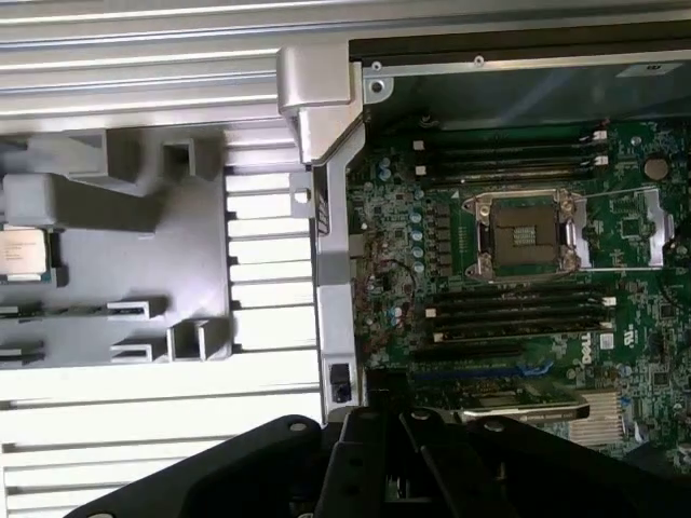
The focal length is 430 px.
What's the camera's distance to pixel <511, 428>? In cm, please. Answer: 10.4
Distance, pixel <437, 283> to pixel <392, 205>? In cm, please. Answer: 7.6
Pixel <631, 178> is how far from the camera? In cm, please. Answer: 35.8
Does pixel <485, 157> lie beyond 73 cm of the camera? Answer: No
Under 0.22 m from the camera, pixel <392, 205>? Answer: No
